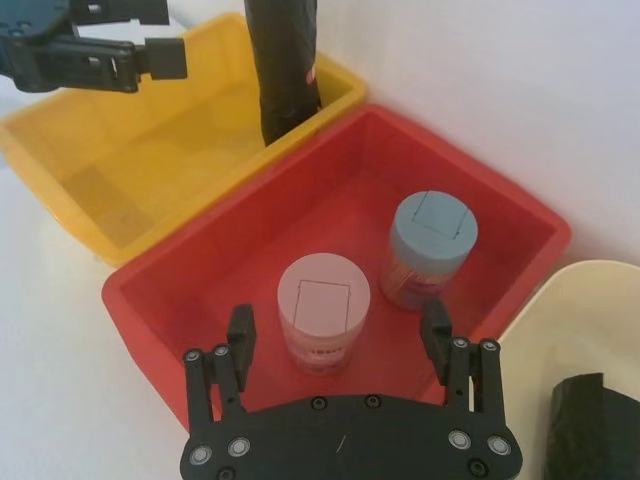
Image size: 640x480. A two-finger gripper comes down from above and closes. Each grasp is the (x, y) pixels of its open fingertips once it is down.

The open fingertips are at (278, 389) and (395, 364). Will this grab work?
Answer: No

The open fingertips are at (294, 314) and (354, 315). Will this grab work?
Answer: No

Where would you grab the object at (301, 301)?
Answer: [[265, 314], [384, 315]]

